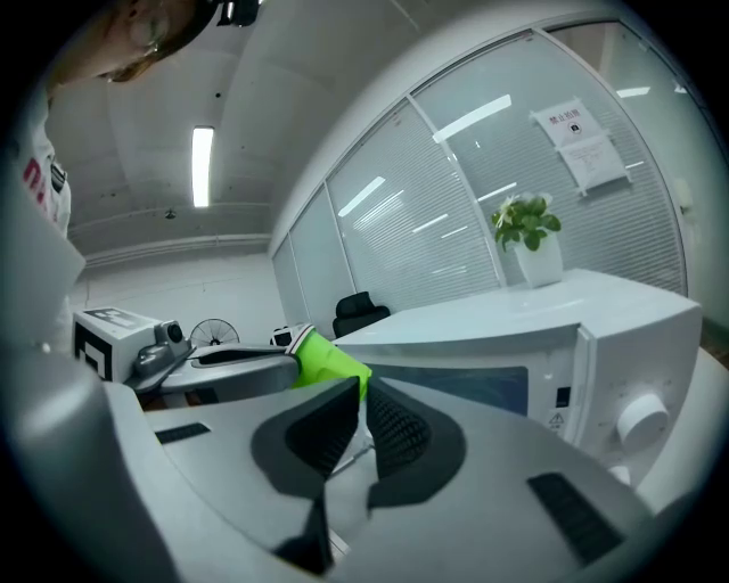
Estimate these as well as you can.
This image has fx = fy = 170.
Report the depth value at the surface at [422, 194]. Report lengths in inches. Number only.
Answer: 37.4
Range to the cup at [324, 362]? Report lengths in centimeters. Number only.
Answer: 14.1
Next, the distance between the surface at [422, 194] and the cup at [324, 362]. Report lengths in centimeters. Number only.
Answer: 110.8
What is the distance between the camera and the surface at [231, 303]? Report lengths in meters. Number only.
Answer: 2.556
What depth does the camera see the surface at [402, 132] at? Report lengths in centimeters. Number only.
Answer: 93.1
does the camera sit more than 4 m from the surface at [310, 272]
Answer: No
